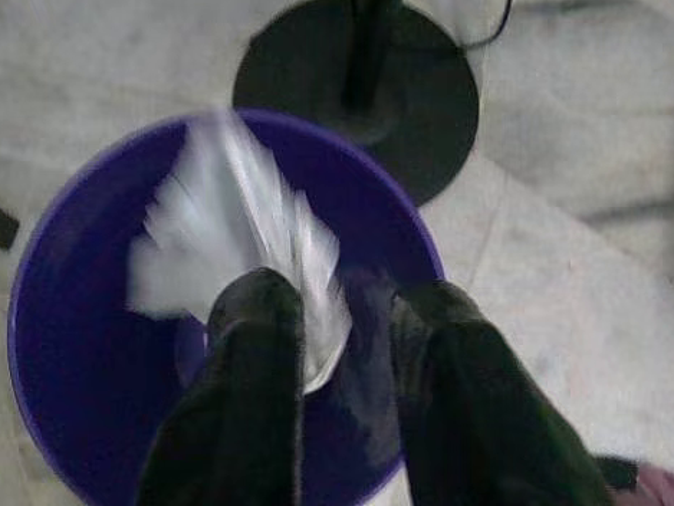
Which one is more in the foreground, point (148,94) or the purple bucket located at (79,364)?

The purple bucket located at (79,364).

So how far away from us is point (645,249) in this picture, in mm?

705 millimetres.

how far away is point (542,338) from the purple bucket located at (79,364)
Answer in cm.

49 centimetres.

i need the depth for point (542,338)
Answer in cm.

67 centimetres.

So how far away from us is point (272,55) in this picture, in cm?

69 centimetres.

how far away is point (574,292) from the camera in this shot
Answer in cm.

68 centimetres.

